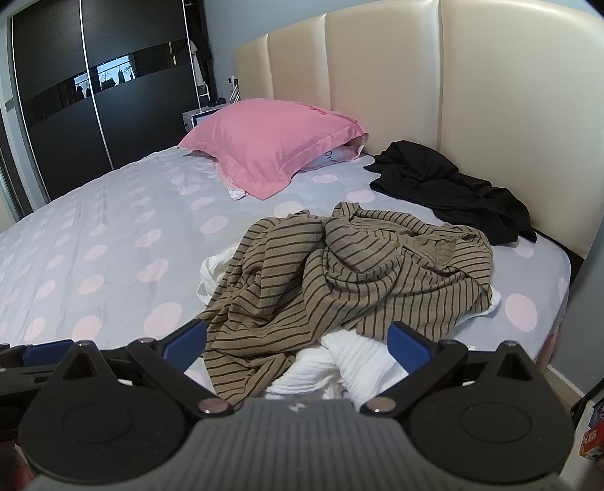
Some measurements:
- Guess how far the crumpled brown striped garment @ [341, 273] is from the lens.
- 31.5 centimeters.
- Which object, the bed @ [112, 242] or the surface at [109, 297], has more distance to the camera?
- The bed @ [112, 242].
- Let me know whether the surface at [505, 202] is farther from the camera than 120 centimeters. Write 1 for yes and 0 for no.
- 0
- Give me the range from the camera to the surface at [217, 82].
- 184.6 centimeters.
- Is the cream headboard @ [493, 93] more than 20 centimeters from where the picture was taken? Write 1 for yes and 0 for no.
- 1
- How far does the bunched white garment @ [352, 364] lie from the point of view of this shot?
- 25.9 centimeters.
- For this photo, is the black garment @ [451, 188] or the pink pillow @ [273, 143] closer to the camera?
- The black garment.
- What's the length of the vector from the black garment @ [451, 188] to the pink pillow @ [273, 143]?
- 47.7 centimeters.
